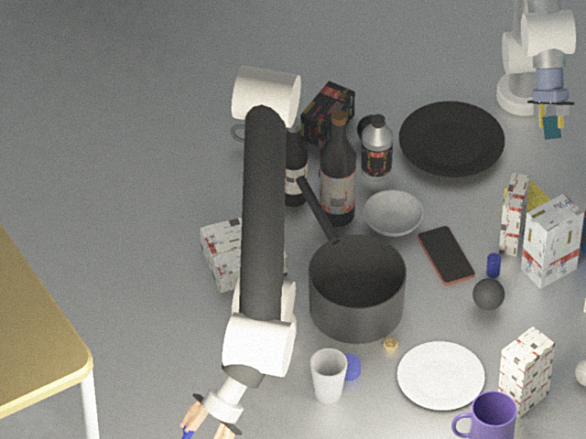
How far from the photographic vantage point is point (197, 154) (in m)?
5.203

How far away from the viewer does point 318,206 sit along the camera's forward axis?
16.150 ft

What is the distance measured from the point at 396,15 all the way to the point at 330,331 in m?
0.975

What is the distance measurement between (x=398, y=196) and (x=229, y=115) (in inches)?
17.89

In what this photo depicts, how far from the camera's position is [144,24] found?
5.479 meters

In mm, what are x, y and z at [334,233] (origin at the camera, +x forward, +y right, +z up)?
(4891, 86, -29)

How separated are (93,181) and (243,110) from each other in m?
0.842

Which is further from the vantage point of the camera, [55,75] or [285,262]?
[55,75]

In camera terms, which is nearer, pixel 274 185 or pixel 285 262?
pixel 274 185

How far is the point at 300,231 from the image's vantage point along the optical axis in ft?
16.567

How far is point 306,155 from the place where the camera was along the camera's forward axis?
5.005 meters

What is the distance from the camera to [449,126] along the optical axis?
5252 mm

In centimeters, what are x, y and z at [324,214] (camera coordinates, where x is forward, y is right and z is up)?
(491.5, 6.5, 1.0)

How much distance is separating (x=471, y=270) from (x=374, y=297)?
214 mm

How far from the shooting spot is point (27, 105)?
5.303 m

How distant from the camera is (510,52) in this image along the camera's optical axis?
5.162 meters

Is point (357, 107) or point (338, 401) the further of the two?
point (357, 107)
